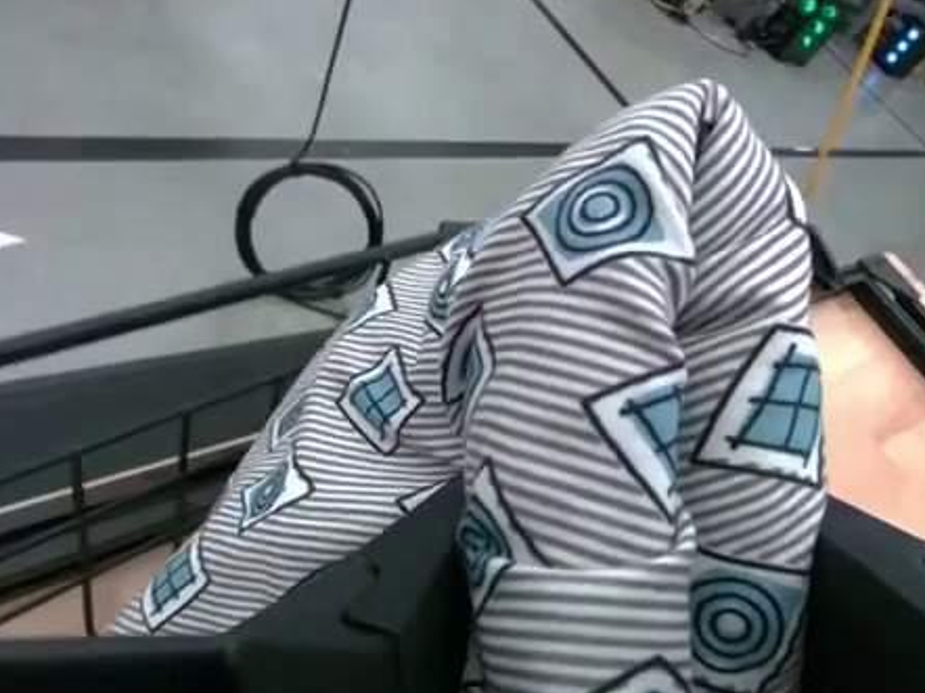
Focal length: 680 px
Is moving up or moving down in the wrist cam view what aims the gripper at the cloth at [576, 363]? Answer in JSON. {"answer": "up"}
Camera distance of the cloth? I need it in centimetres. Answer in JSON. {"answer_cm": 7.3}
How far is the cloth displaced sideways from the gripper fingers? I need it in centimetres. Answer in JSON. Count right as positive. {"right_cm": -0.8}
